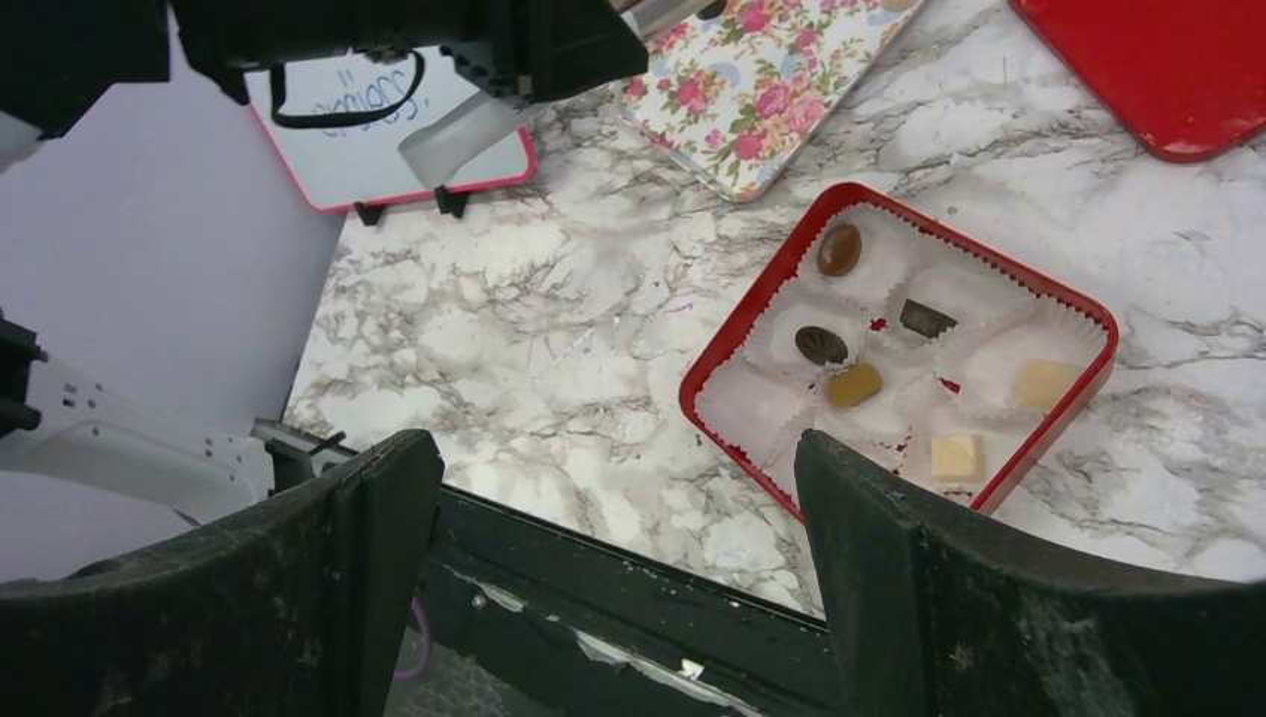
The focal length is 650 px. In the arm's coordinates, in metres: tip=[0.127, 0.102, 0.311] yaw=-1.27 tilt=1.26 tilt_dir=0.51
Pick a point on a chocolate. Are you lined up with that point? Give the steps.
Chocolate: at (820, 344)
Where the gripper would land if it went straight down: (904, 529)
Gap right in the image ~ -0.034 m
Gap up in the image ~ 0.120 m
Image right, in the arm's axes = (cos(yaw), sin(yaw)) = (cos(-1.27), sin(-1.27)) = (0.296, -0.955)
Image up, in the arm's axes = (-sin(yaw), cos(yaw)) = (0.955, 0.296)
Move = gap right * image right + gap up * image up = -0.034 * (0.296, -0.955) + 0.120 * (0.955, 0.296) = (0.105, 0.068) m
New position = tip + move = (0.127, 0.102) + (0.105, 0.068) = (0.232, 0.170) m
Distance to move = sqrt(0.105**2 + 0.068**2) = 0.125 m
Lined up (within 0.02 m)? 0.125 >= 0.02, so no
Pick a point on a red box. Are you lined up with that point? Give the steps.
Red box: at (845, 194)
Where the gripper would land if it went straight down: (904, 529)
Gap right in the image ~ 0.002 m
Gap up in the image ~ 0.205 m
Image right, in the arm's axes = (cos(yaw), sin(yaw)) = (cos(-1.27), sin(-1.27)) = (0.296, -0.955)
Image up, in the arm's axes = (-sin(yaw), cos(yaw)) = (0.955, 0.296)
Move = gap right * image right + gap up * image up = 0.002 * (0.296, -0.955) + 0.205 * (0.955, 0.296) = (0.196, 0.059) m
New position = tip + move = (0.127, 0.102) + (0.196, 0.059) = (0.323, 0.161) m
Distance to move = sqrt(0.196**2 + 0.059**2) = 0.205 m
Lined up (within 0.02 m)? 0.205 >= 0.02, so no
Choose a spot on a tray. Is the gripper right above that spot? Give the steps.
Tray: at (1030, 320)
Where the gripper would land if it went straight down: (904, 529)
Gap right in the image ~ 0.088 m
Gap up in the image ~ 0.110 m
Image right, in the arm's axes = (cos(yaw), sin(yaw)) = (cos(-1.27), sin(-1.27)) = (0.296, -0.955)
Image up, in the arm's axes = (-sin(yaw), cos(yaw)) = (0.955, 0.296)
Move = gap right * image right + gap up * image up = 0.088 * (0.296, -0.955) + 0.110 * (0.955, 0.296) = (0.131, -0.051) m
New position = tip + move = (0.127, 0.102) + (0.131, -0.051) = (0.258, 0.051) m
Distance to move = sqrt(0.131**2 + (-0.051)**2) = 0.141 m
Lined up (within 0.02 m)? 0.141 >= 0.02, so no
